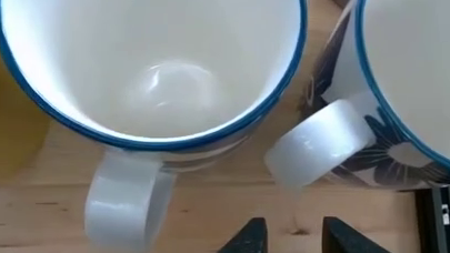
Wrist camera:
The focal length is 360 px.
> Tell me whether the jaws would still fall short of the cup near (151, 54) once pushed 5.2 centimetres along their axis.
Yes
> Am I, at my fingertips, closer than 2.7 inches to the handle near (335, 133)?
Yes
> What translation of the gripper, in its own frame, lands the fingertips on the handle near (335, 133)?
1.1 centimetres to the right, 2.8 centimetres up and 1.0 centimetres forward
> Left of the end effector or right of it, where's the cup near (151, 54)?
Left
